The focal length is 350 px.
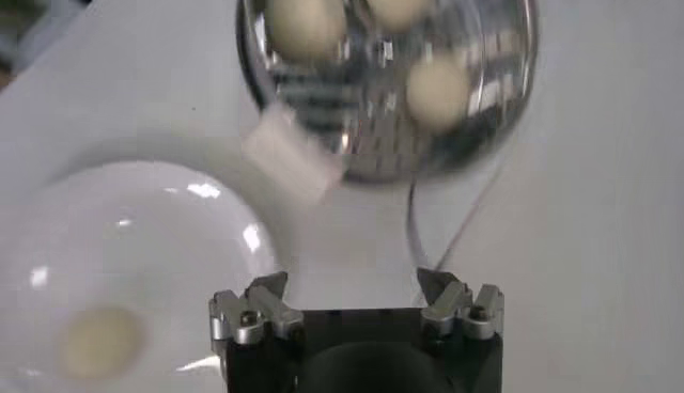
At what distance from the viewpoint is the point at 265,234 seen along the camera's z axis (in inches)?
18.12

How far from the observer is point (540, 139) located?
2.147 ft

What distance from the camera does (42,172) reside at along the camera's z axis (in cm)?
40.1

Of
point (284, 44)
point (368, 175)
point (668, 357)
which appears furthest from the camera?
point (668, 357)

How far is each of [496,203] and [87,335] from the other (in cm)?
63.2

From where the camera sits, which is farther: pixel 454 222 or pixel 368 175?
pixel 454 222

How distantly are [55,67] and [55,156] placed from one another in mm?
102

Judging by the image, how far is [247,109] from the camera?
47.6 centimetres

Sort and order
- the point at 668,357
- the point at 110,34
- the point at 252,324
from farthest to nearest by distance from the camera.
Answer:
the point at 668,357
the point at 110,34
the point at 252,324

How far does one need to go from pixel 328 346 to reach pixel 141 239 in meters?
0.38

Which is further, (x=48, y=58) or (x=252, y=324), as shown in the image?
(x=48, y=58)

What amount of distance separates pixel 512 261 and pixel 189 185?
0.55 m

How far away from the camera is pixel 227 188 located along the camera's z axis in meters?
0.44

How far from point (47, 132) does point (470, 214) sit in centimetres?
60.3

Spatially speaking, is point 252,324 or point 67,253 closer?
point 252,324

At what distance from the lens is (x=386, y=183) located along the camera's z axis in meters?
0.38

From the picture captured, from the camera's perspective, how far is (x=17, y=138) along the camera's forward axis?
393 mm

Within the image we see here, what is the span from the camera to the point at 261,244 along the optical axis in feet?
1.52

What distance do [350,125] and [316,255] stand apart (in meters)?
0.22

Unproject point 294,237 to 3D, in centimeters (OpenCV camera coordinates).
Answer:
(-7.1, 4.9, 50.1)

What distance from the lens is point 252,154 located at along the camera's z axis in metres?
0.30

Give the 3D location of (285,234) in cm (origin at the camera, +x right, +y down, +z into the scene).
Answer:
(-8.3, 4.4, 49.7)

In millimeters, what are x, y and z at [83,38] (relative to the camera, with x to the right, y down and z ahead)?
(-308, -194, 412)
